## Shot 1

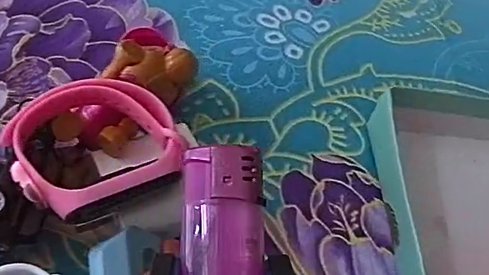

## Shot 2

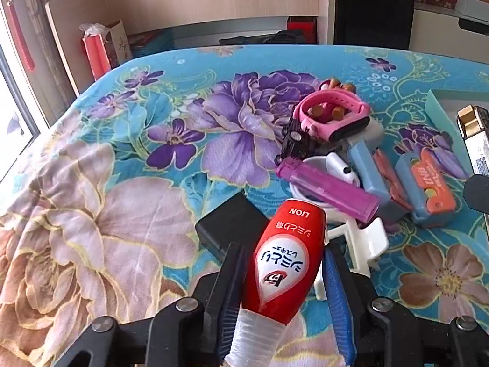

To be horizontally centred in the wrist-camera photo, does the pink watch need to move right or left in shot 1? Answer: right
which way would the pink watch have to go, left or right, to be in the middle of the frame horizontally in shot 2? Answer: left
